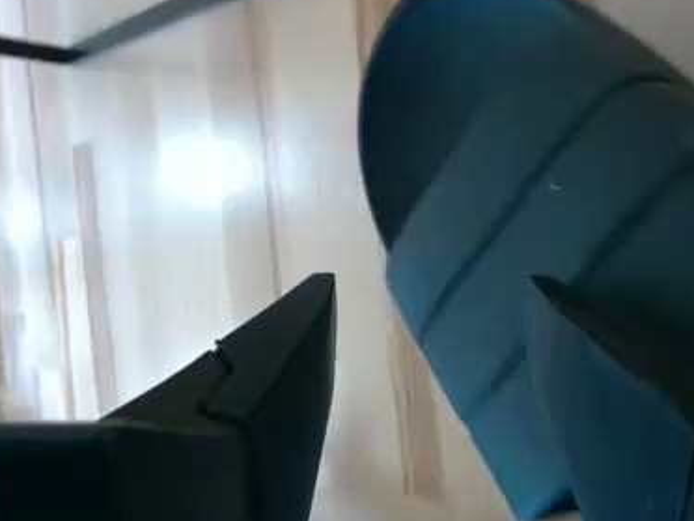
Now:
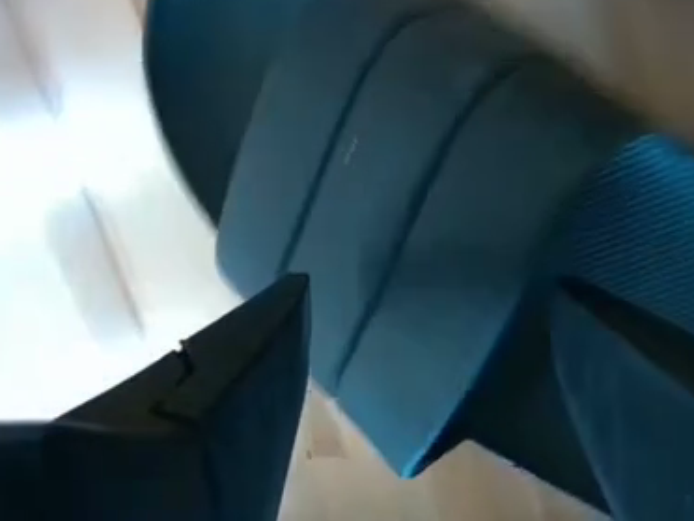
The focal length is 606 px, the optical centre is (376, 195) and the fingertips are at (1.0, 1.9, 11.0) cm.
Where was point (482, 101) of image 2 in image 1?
out of view
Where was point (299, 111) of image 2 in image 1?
[499, 156]
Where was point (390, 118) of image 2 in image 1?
[595, 171]
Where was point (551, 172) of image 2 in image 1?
out of view
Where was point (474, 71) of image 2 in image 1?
out of view
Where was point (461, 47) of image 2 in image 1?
[686, 114]
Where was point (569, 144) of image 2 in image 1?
out of view
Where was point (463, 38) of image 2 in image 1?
[687, 106]
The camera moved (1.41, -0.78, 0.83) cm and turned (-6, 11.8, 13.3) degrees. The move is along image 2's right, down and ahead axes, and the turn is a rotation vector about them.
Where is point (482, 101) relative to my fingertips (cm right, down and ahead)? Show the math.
Match in image 1: out of view, so can't triangulate
Depth by eye ≈ 11.5 cm
Right of the camera = (x - centre x) · depth / focal length = (482 - 376) · 11.5 / 606 = 2.0 cm
Down from the camera = (y - centre y) · depth / focal length = (101 - 195) · 11.5 / 606 = -1.8 cm
Offset = (right, down, depth) - fingertips = (2.0, -1.8, 11.5) - (1.0, 1.9, 11.0) = (1.0, -3.7, 0.5) cm
Would closing now pinch that exact spot? no
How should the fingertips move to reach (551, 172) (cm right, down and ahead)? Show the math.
Match in image 1: out of view, so can't triangulate
Depth by eye ≈ 11.0 cm
Right of the camera = (x - centre x) · depth / focal length = (551 - 376) · 11.0 / 606 = 3.2 cm
Down from the camera = (y - centre y) · depth / focal length = (172 - 195) · 11.0 / 606 = -0.4 cm
Offset = (right, down, depth) - fingertips = (3.2, -0.4, 11.0) - (1.0, 1.9, 11.0) = (2.2, -2.3, 0.0) cm
Would closing now pinch that exact spot? no
